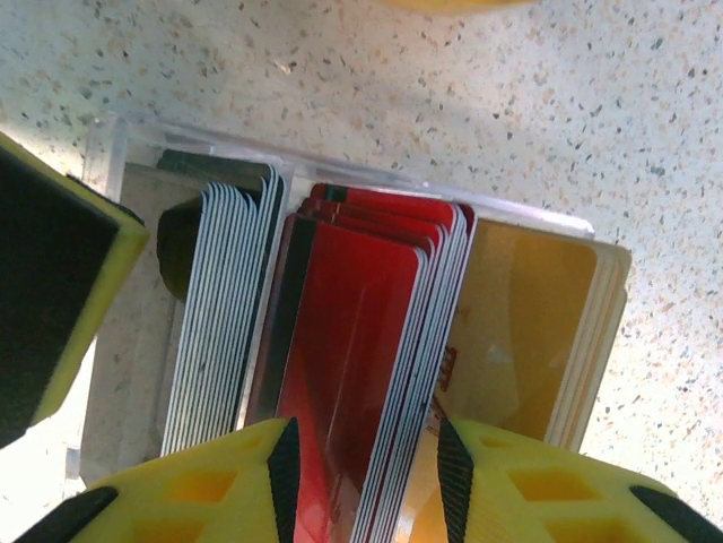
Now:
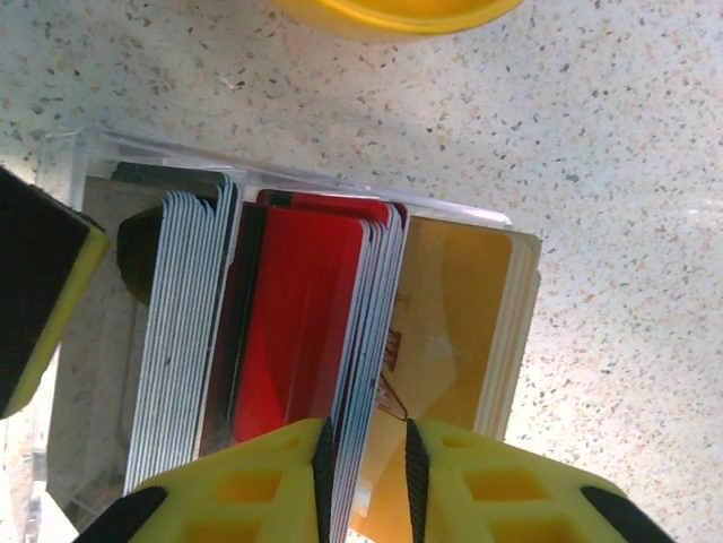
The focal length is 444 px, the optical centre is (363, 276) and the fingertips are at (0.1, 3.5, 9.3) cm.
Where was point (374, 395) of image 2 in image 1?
[424, 417]
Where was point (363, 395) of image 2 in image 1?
[412, 417]
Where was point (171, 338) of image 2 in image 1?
[206, 342]
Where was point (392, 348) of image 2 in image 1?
[446, 366]
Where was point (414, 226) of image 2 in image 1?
[480, 231]
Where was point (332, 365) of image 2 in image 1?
[381, 385]
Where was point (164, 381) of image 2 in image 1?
[197, 388]
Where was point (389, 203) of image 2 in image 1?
[453, 204]
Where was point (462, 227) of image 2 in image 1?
[536, 234]
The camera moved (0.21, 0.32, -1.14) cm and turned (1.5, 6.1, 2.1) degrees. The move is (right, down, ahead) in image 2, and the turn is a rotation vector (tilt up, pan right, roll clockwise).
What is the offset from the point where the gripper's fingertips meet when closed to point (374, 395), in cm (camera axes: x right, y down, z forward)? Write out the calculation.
In image 1: (424, 417)
Lens distortion: small
With the camera's turn undone = (424, 417) rotated by (-1.5, -6.1, -2.1) degrees = (382, 427)
Disparity in y = 427 - 395 = 32 px
Pixels from centre = 427 - 276 = 151 px
Depth = (focal length · move down - pixels from centre · move ahead) / disparity = (444 · 0.32 - 151 · (-1.14)) / 32 = (142.08 - (-172.14)) / 32 = 314.22 / 32 = 9.8 cm
Right of the camera = (x - centre x) · depth / focal length = (374 - 363) · 9.8 / 444 = 0.2 cm
Down from the camera = (y - centre y) · depth / focal length = (395 - 276) · 9.8 / 444 = 2.6 cm
From the fingertips = (right, down, depth) - fingertips = (0.2, 2.6, 9.8) - (0.1, 3.5, 9.3) = (0.1, -0.9, 0.5) cm
Would closing now pinch that exact spot? maybe
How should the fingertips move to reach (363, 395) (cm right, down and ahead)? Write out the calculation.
In image 1: (412, 417)
Lens distortion: small
With the camera's turn undone = (412, 417) rotated by (-1.5, -6.1, -2.1) degrees = (370, 428)
Disparity in y = 428 - 395 = 33 px
Pixels from centre = 428 - 276 = 152 px
Depth = (focal length · move down - pixels from centre · move ahead) / disparity = (444 · 0.32 - 152 · (-1.14)) / 33 = (142.08 - (-173.28)) / 33 = 315.36 / 33 = 9.6 cm
Right of the camera = (x - centre x) · depth / focal length = (363 - 363) · 9.6 / 444 = 0.0 cm
Down from the camera = (y - centre y) · depth / focal length = (395 - 276) · 9.6 / 444 = 2.6 cm
From the fingertips = (right, down, depth) - fingertips = (0.0, 2.6, 9.6) - (0.1, 3.5, 9.3) = (-0.1, -0.9, 0.3) cm
Would closing now pinch that exact spot? maybe
